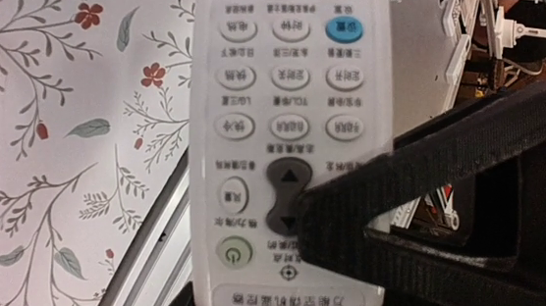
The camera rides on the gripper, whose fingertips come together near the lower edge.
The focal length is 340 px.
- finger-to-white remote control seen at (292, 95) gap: 6 centimeters
